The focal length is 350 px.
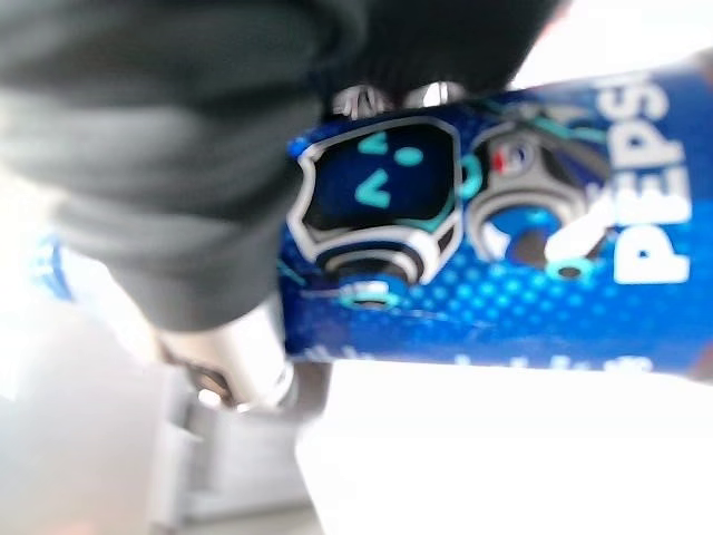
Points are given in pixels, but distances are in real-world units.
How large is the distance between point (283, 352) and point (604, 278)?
0.071 m

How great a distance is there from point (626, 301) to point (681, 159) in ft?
0.096

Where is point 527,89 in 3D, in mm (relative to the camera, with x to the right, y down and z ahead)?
(36, -37, 67)

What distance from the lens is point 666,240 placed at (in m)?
0.071

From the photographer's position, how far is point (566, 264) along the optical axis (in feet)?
0.255

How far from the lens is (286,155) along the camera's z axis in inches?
2.25

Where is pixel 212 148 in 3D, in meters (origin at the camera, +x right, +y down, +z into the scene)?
(-0.017, -0.018, 0.047)

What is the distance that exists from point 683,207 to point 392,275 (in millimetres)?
58

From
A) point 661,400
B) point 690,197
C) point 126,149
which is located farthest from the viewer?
point 661,400

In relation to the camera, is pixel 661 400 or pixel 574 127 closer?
pixel 574 127

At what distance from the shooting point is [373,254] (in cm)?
8.4

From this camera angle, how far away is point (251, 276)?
63 millimetres

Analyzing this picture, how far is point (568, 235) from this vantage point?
0.238 feet

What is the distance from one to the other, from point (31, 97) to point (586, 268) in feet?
0.320

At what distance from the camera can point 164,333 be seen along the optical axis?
0.222ft

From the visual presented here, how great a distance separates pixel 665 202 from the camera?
0.069 meters

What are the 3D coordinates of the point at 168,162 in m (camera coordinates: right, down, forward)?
(-0.023, -0.016, 0.047)

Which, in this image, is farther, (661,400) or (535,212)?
(661,400)

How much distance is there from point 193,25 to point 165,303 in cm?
4.2

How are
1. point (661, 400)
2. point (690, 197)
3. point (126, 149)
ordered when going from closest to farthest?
1. point (126, 149)
2. point (690, 197)
3. point (661, 400)

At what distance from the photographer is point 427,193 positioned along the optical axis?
0.070 meters

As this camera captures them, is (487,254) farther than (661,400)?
No

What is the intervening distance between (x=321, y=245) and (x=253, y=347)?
0.101 ft
